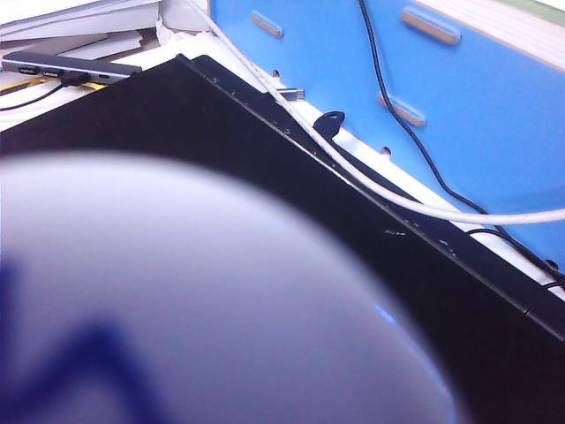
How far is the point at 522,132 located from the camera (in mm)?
236

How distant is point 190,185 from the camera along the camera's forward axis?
261 millimetres

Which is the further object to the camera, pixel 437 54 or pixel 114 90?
pixel 114 90

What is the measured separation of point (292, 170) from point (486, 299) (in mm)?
141

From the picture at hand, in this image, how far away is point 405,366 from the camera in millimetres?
197

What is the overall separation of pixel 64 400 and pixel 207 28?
0.392 m

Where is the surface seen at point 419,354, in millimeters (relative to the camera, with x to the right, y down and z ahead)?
(66, 72, 201)

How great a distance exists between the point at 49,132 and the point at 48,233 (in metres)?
0.091

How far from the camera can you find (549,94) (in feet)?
0.710

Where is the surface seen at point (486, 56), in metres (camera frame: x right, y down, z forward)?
(0.114, -0.088, 0.232)

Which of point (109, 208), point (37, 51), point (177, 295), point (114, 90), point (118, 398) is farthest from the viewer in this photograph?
point (37, 51)

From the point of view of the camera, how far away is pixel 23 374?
0.183m

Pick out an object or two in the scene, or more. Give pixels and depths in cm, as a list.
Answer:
- laptop (290,177): 27.1 cm

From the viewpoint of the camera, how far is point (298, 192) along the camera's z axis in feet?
0.864

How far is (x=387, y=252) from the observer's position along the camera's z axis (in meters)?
0.239

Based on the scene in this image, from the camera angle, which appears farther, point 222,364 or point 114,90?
point 114,90

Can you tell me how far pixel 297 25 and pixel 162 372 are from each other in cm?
27.7

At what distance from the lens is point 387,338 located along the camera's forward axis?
0.205 metres
